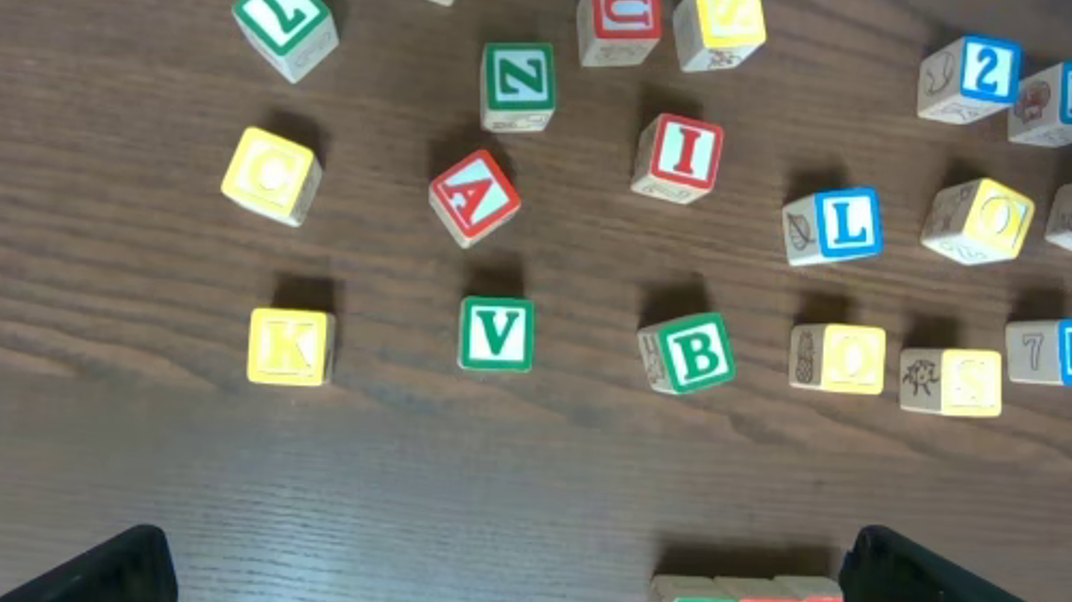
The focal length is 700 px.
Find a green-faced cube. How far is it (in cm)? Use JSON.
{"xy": [519, 97], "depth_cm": 29.9}
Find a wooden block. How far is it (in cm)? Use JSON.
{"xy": [680, 142], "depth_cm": 30.6}
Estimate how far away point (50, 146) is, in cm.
30.5
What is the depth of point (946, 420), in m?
0.35
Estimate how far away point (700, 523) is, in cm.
33.2
